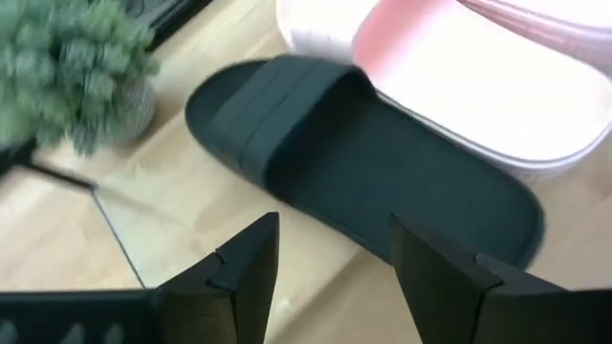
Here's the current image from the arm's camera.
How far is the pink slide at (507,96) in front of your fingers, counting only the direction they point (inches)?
3.0 in.
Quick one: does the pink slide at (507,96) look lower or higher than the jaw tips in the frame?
Higher.
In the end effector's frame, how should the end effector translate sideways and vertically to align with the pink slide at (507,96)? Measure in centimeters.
Right: 9.8 cm and up: 3.9 cm.
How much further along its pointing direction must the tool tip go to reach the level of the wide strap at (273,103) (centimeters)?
8.0 cm.
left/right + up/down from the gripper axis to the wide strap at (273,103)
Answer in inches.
Left: 1.2 in and up: 1.3 in.
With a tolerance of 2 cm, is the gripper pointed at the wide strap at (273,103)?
No.
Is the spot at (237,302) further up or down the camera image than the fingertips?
Down.
